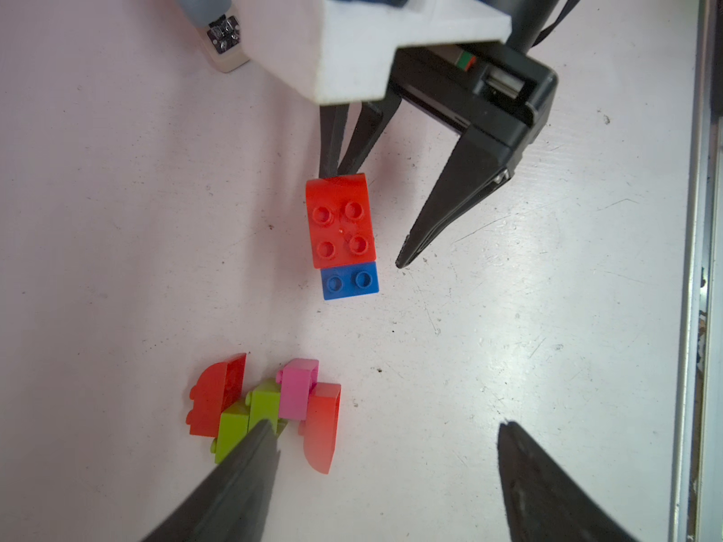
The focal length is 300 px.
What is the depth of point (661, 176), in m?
0.262
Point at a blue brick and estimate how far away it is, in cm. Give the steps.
Pixel: (347, 281)
Endpoints: (322, 284), (377, 277)
Span in the image = √((377 - 322)² + (284 - 277)²) = 55 px
True span ≈ 3.1 cm
Distance from the camera = focal length · true span / span in the image = 300 · 3.1 / 55 = 16.9 cm
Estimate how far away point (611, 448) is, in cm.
24.4
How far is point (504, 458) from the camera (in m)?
0.090
